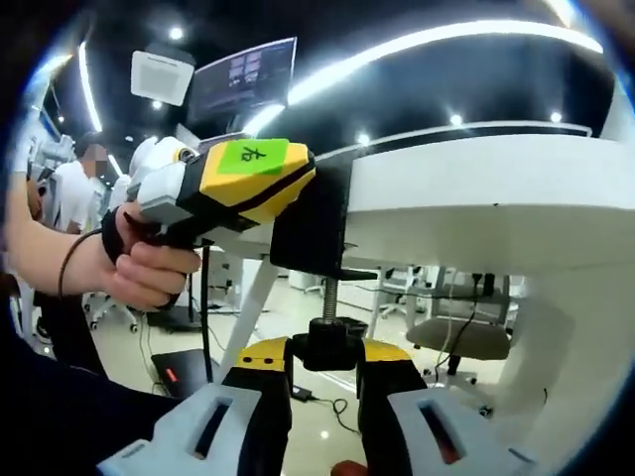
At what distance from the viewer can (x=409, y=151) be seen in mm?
67

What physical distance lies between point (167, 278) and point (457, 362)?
109.8 cm

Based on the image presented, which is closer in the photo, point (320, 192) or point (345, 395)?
point (320, 192)

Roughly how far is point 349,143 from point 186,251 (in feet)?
12.626

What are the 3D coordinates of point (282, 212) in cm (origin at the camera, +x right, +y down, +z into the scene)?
(-2.3, -1.3, 10.6)

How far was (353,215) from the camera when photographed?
0.085 meters

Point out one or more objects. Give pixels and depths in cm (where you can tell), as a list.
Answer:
- black clamp fixture (313, 233): 9.0 cm
- black knob (329, 345): 9.5 cm
- desk leg (253, 297): 56.0 cm
- white desk (476, 208): 5.3 cm
- chair (461, 337)
- threaded screw (329, 296): 10.7 cm

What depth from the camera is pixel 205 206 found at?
0.087 m

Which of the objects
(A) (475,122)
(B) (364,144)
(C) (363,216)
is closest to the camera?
(C) (363,216)

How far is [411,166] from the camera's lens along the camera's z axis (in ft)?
0.219

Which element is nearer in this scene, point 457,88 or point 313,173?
point 313,173

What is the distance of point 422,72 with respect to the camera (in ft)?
5.667

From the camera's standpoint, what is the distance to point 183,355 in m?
0.756

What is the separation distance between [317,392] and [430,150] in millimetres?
1133

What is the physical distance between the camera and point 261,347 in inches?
3.37

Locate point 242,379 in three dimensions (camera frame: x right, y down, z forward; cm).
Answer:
(-3.2, 5.4, 6.2)

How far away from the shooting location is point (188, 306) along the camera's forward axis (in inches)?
56.77

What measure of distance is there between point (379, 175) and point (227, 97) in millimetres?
970
